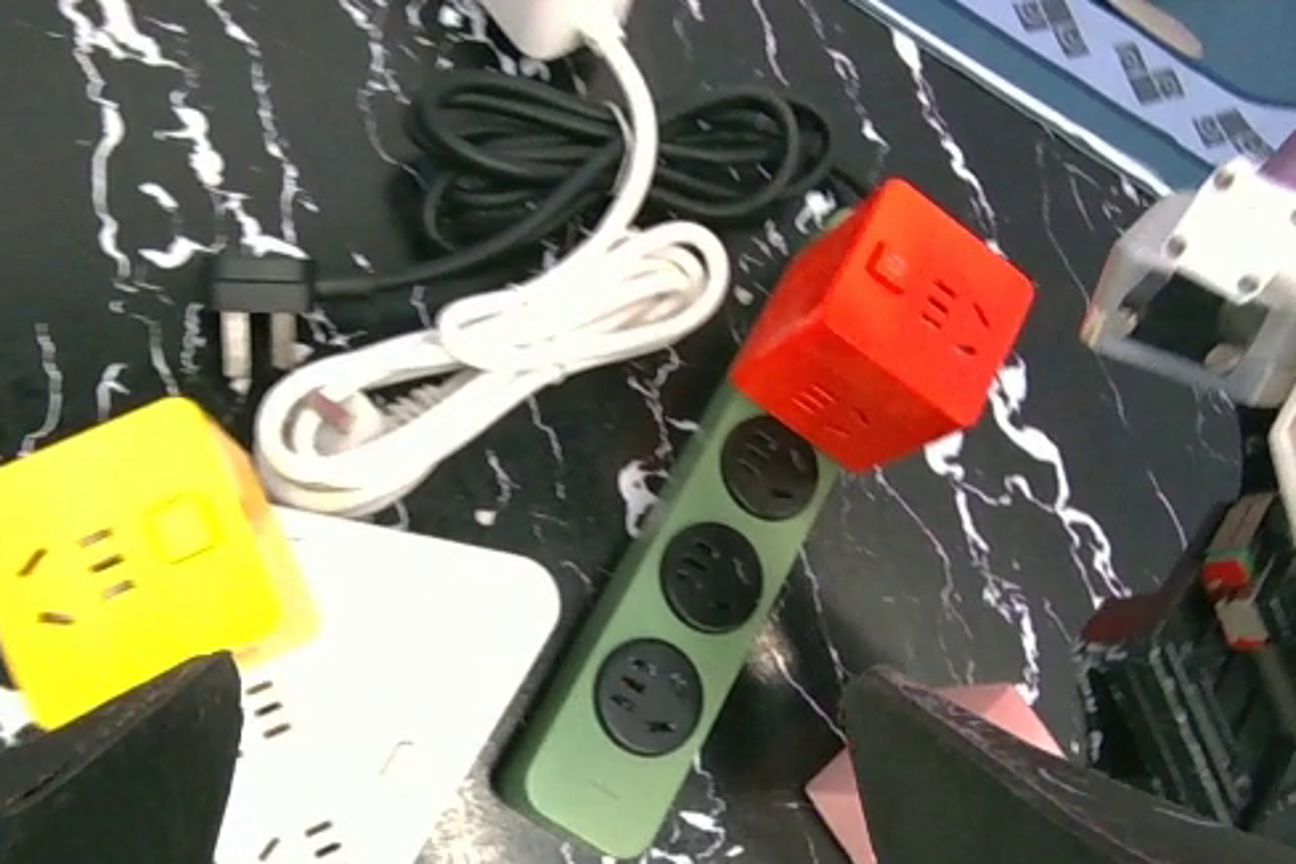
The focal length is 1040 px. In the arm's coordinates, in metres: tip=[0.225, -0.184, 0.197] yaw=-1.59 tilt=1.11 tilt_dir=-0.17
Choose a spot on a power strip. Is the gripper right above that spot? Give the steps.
Power strip: pixel (375, 719)
Where the gripper would land: (394, 723)
Offset right in the picture: about -0.006 m
Offset up in the picture: about 0.001 m
Picture right, in the arm's axes = (cos(yaw), sin(yaw)) = (cos(-1.59), sin(-1.59)) = (-0.019, -1.000)
Picture up, in the arm's axes = (-sin(yaw), cos(yaw)) = (1.000, -0.019)
Move = offset right * picture right + offset up * picture up = -0.006 * (-0.019, -1.000) + 0.001 * (1.000, -0.019) = (0.001, 0.006) m
New position = tip + move = (0.225, -0.184) + (0.001, 0.006) = (0.226, -0.178) m
Distance to move = sqrt(0.001^2 + 0.006^2) = 0.006 m
Lined up (within 0.02 m)? 0.006 < 0.02, so yes
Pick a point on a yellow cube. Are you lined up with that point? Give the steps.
Yellow cube: pixel (125, 549)
Where the gripper would land: (394, 723)
Offset right in the picture: about -0.070 m
Offset up in the picture: about 0.034 m
Picture right, in the arm's axes = (cos(yaw), sin(yaw)) = (cos(-1.59), sin(-1.59)) = (-0.019, -1.000)
Picture up, in the arm's axes = (-sin(yaw), cos(yaw)) = (1.000, -0.019)
Move = offset right * picture right + offset up * picture up = -0.070 * (-0.019, -1.000) + 0.034 * (1.000, -0.019) = (0.035, 0.069) m
New position = tip + move = (0.225, -0.184) + (0.035, 0.069) = (0.260, -0.115) m
Distance to move = sqrt(0.035^2 + 0.069^2) = 0.077 m
Lined up (within 0.02 m)? 0.077 >= 0.02, so no
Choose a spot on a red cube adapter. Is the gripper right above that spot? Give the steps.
Red cube adapter: pixel (881, 343)
Where the gripper would land: (394, 723)
Offset right in the picture: about 0.127 m
Offset up in the picture: about 0.110 m
Picture right, in the arm's axes = (cos(yaw), sin(yaw)) = (cos(-1.59), sin(-1.59)) = (-0.019, -1.000)
Picture up, in the arm's axes = (-sin(yaw), cos(yaw)) = (1.000, -0.019)
Move = offset right * picture right + offset up * picture up = 0.127 * (-0.019, -1.000) + 0.110 * (1.000, -0.019) = (0.108, -0.129) m
New position = tip + move = (0.225, -0.184) + (0.108, -0.129) = (0.333, -0.313) m
Distance to move = sqrt(0.108^2 + (-0.129)^2) = 0.168 m
Lined up (within 0.02 m)? 0.168 >= 0.02, so no
